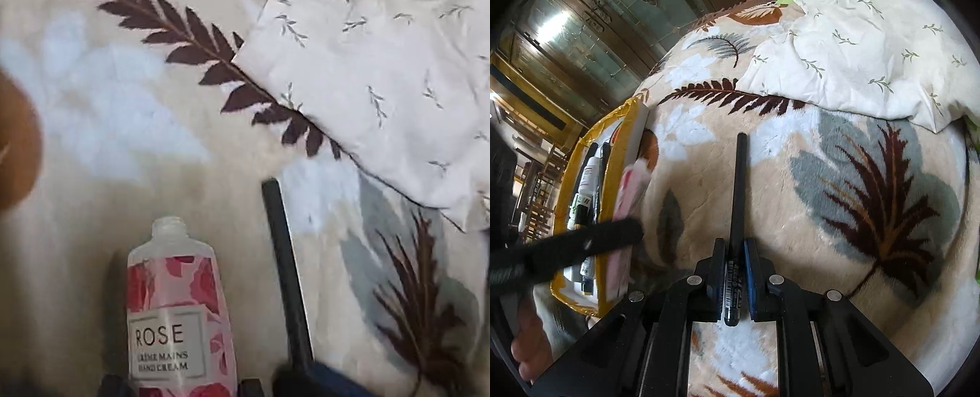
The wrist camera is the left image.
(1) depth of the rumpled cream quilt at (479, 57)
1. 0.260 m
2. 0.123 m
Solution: 1. 0.260 m
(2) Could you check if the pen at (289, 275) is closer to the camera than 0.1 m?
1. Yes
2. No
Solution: 2. No
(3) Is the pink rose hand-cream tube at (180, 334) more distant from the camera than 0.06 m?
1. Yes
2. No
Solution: 1. Yes
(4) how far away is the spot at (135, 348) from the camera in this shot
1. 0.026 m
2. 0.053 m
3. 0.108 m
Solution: 3. 0.108 m
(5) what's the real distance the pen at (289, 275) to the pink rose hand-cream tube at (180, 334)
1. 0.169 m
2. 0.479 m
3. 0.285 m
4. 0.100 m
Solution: 4. 0.100 m
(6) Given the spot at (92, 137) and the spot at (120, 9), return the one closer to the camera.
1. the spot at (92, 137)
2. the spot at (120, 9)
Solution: 1. the spot at (92, 137)
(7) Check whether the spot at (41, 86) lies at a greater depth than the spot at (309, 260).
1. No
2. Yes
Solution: 1. No
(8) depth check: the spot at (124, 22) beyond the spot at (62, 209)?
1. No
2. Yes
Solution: 2. Yes
